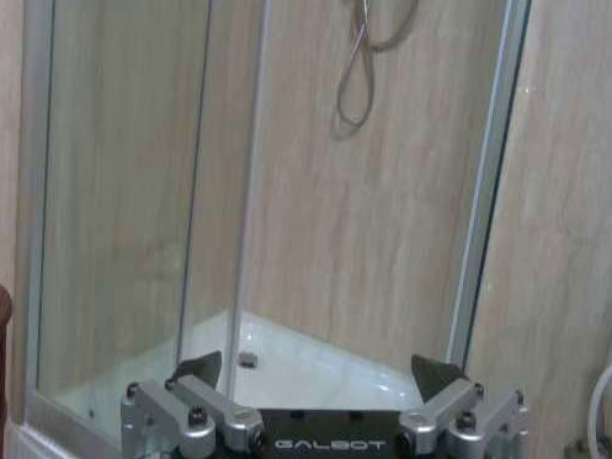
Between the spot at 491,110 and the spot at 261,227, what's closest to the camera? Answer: the spot at 491,110
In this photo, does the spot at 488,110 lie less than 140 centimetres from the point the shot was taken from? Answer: yes
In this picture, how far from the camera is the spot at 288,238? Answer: approx. 145.4 centimetres
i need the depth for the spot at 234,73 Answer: approx. 67.1 centimetres
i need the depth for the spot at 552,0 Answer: approx. 116.4 centimetres
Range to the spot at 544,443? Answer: approx. 121.0 centimetres
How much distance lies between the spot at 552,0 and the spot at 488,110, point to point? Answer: approx. 55.9 centimetres
